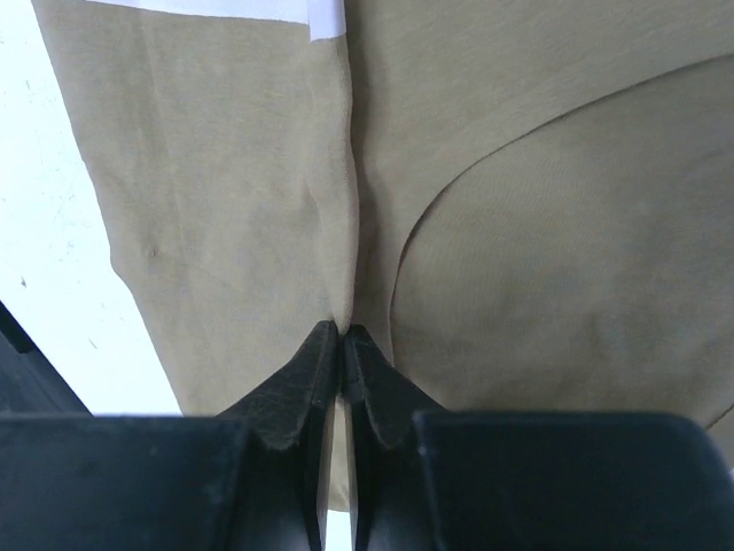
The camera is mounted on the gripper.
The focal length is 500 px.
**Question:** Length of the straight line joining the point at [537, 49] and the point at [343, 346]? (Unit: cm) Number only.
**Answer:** 8.7

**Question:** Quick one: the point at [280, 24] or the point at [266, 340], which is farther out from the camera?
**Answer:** point at [266, 340]

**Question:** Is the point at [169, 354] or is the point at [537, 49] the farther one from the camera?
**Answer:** point at [169, 354]

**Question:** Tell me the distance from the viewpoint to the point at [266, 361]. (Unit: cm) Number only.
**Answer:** 17.3

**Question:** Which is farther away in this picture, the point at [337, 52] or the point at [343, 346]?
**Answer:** point at [343, 346]

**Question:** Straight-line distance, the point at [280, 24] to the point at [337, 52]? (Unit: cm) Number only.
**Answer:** 1.8

